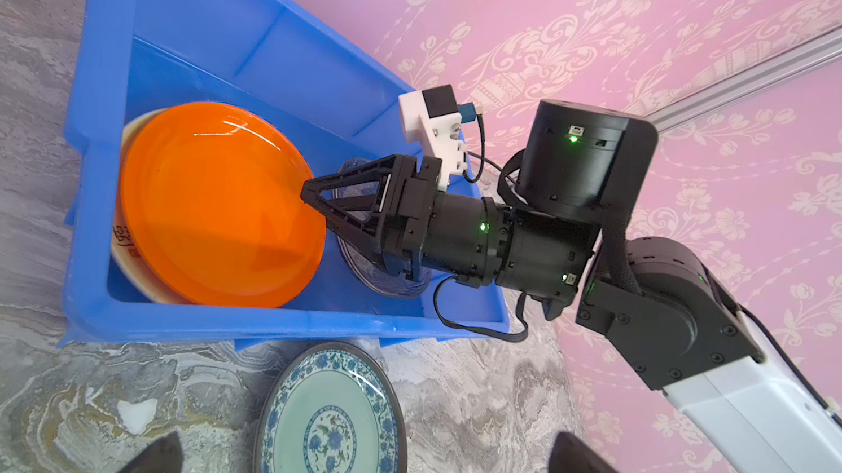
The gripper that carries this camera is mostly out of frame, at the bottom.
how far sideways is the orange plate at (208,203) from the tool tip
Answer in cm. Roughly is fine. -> Left: 11 cm.
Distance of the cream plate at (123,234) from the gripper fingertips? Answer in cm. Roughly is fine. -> 20 cm.
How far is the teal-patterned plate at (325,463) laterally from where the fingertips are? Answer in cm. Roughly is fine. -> Left: 3 cm.
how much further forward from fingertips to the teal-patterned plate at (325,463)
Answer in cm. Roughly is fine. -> 13 cm.
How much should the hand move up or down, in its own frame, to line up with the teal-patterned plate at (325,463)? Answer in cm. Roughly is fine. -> Down: 19 cm.
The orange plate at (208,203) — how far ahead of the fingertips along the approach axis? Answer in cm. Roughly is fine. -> 19 cm.
